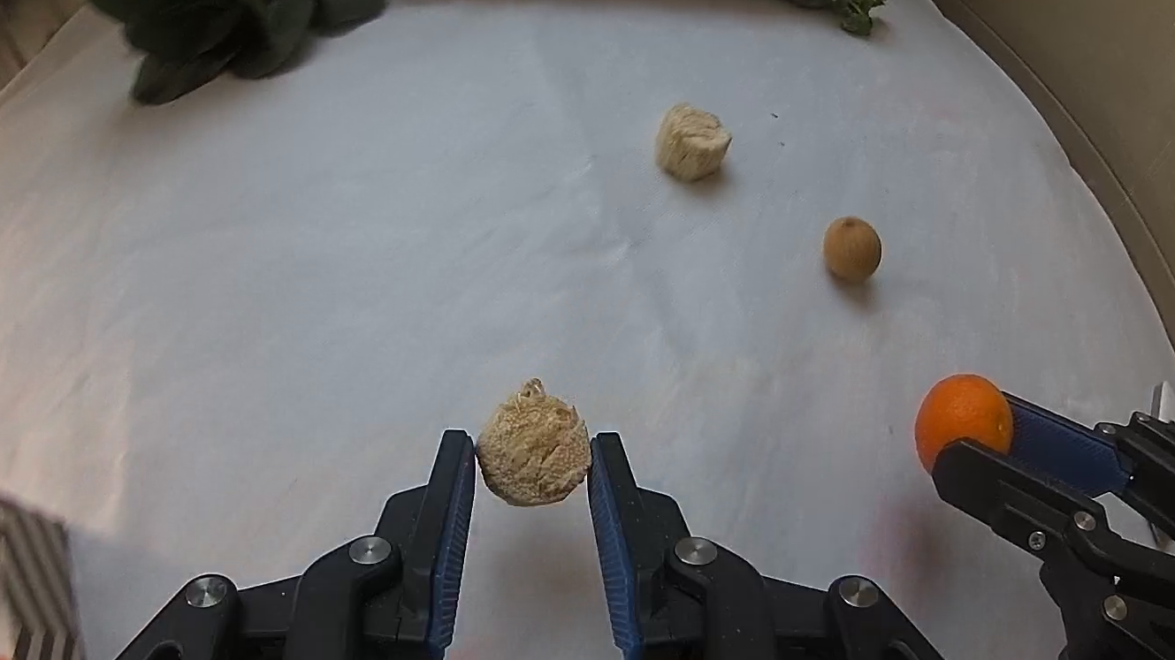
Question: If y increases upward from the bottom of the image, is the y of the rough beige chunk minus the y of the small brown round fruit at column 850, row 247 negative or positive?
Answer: negative

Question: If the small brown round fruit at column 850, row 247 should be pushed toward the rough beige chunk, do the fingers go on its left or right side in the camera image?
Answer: right

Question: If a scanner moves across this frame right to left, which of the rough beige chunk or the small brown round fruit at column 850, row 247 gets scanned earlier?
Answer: the small brown round fruit

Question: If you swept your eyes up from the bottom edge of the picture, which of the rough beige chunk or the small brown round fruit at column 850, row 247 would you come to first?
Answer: the rough beige chunk

